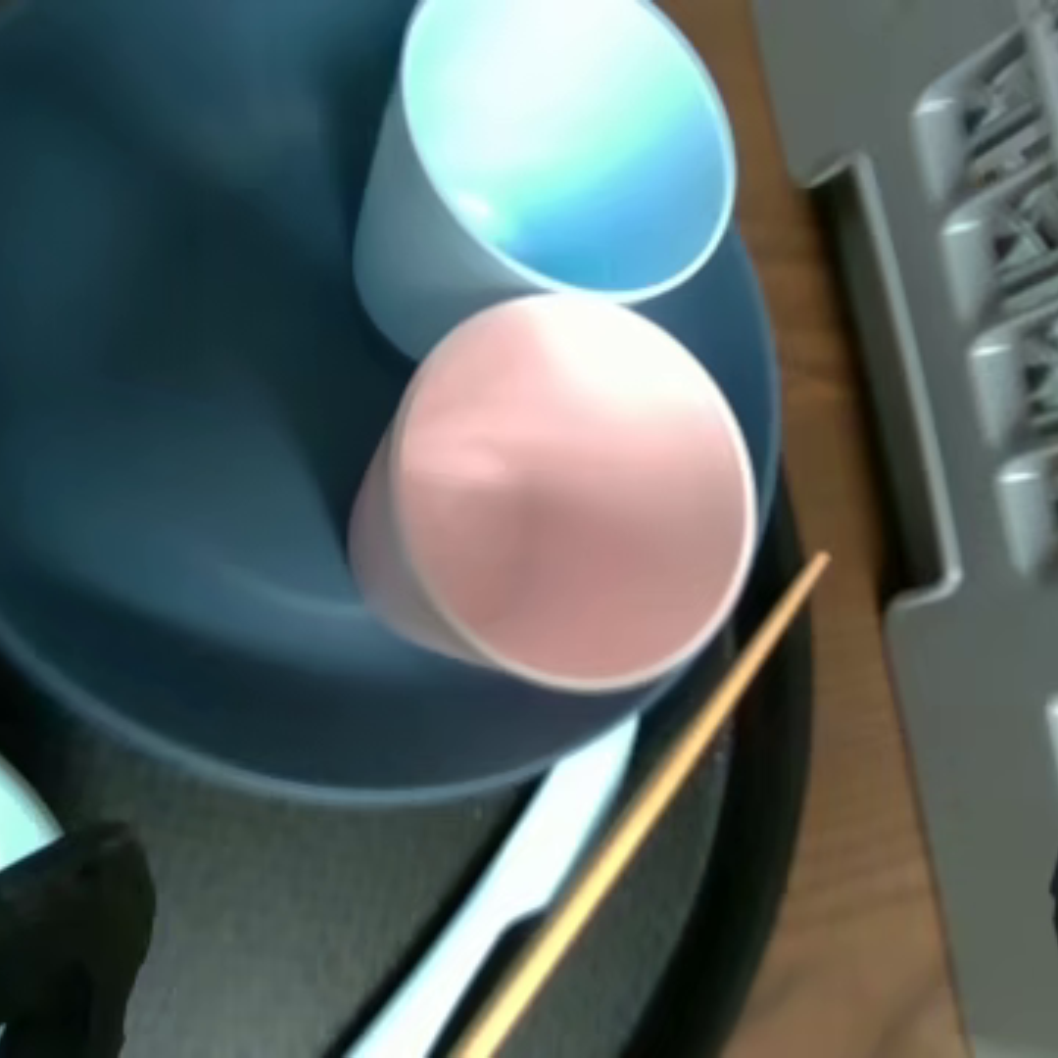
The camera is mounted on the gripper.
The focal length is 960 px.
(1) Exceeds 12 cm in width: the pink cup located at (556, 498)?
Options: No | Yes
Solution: No
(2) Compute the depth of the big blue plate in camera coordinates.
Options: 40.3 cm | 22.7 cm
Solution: 22.7 cm
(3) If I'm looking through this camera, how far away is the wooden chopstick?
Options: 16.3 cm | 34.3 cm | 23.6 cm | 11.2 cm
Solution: 23.6 cm
